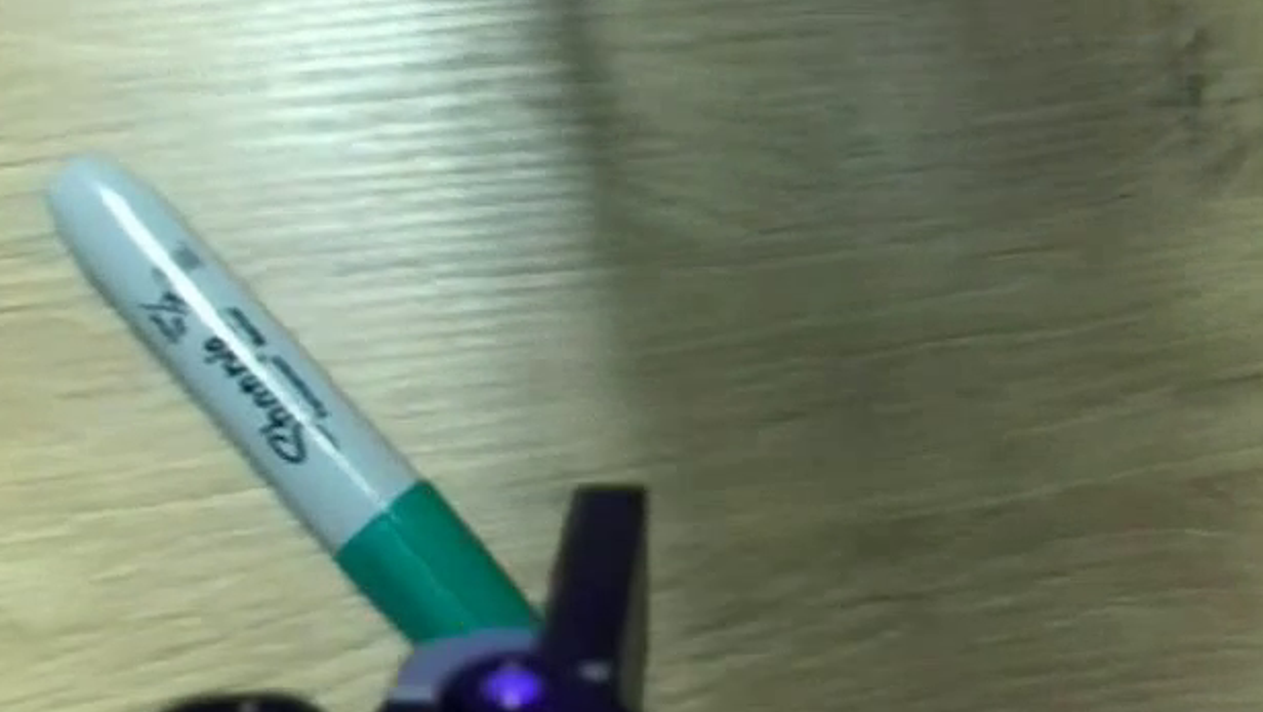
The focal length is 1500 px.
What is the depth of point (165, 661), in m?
0.292
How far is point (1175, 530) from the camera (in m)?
0.324
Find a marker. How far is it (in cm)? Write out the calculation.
Location: (392, 534)
Opposite edges: (69, 162), (475, 629)
Size in pixels = sqrt((475 - 69)^2 + (629 - 162)^2) = 619 px
Real size: about 12.1 cm
Distance = focal length * real size / size in pixels = 1500 * 12.1 / 619 = 29.3 cm
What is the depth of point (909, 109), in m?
0.320
